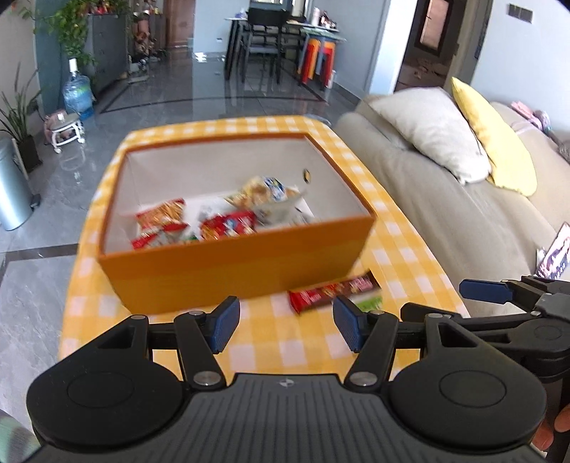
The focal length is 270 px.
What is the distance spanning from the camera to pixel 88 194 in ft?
3.253

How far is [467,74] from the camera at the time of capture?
1.874 meters

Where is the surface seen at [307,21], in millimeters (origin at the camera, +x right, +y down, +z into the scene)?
(266, -2776, 2554)

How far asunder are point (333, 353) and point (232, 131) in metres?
0.568

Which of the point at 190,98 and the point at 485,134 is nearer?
the point at 485,134

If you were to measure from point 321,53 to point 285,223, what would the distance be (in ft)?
8.583

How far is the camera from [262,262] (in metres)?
0.272

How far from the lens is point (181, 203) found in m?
0.381

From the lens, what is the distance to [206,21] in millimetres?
3165

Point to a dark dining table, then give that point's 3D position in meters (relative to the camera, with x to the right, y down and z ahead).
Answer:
(285,25), at (-0.018, -2.290, 2.187)

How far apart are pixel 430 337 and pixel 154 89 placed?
2.991 meters

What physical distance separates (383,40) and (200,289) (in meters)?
2.453

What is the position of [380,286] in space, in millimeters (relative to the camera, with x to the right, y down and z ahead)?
(133, 69, 359)

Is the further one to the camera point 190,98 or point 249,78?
point 249,78

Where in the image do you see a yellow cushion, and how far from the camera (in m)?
[495, 142], 0.644 m

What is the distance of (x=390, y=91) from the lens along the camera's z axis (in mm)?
2091

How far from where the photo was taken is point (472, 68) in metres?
1.787

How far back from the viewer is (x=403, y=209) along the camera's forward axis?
657 mm

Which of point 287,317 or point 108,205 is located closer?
point 108,205
